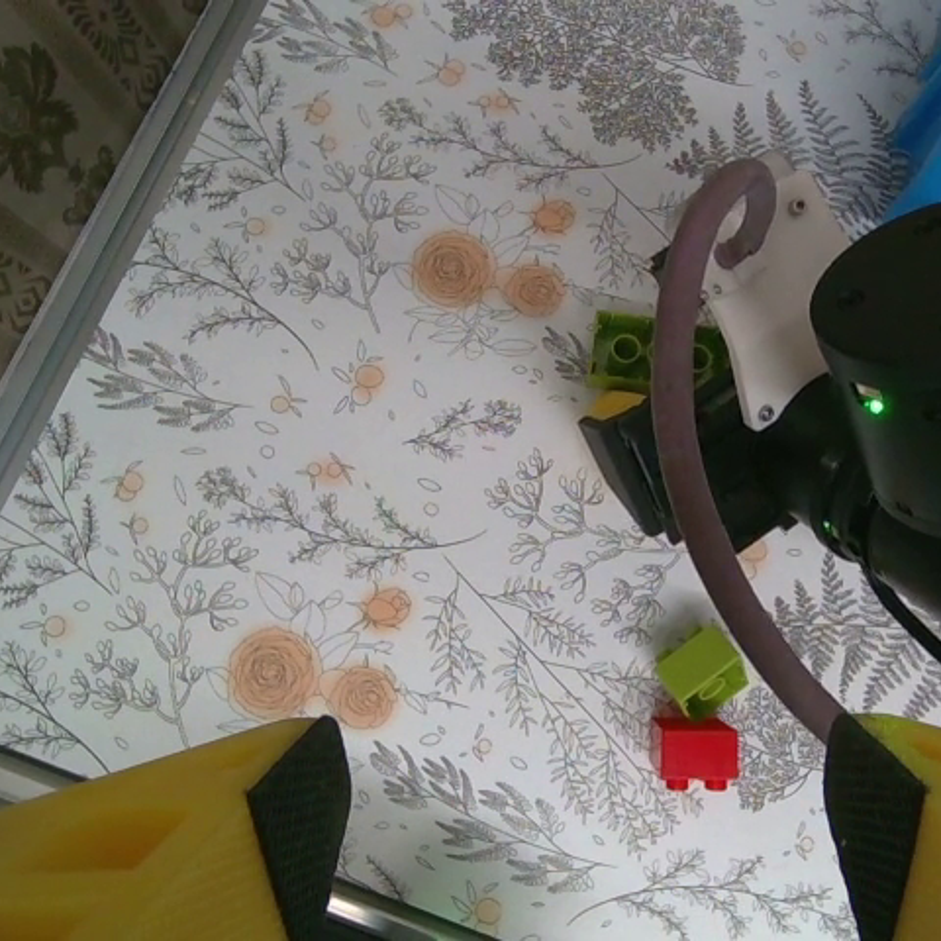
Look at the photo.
> Pulling the small green brick at x=700, y=667 toward the side edge of the photo it's farthest from: left or right?
Left.
> If the red brick at x=694, y=749 were pushed directly toward the centre of the photo, which way would it move in the image, right or left?
Left.
